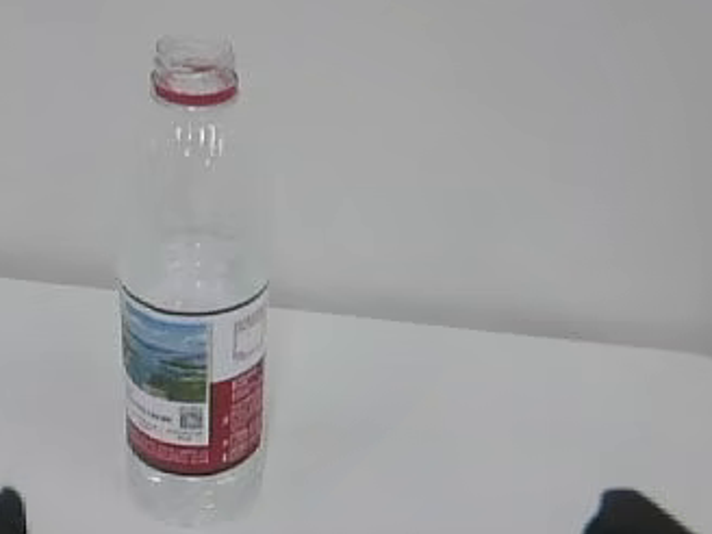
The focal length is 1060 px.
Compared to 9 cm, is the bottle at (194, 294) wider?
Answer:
No
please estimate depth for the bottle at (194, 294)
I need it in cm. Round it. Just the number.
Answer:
42
